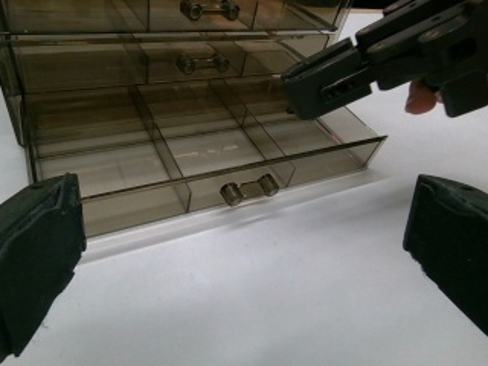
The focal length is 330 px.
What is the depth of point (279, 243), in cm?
19.1
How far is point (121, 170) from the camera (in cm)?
21.0
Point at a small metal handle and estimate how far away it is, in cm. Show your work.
Location: (252, 189)
Endpoints: (222, 196), (276, 183)
Size in the image = √((276 - 222)² + (196 - 183)²) = 56 px
Actual size ≈ 3.4 cm
Distance = focal length · actual size / size in the image = 330 · 3.4 / 56 = 20.0 cm
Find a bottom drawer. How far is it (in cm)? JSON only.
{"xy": [162, 145], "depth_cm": 21.4}
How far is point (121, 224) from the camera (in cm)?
17.5
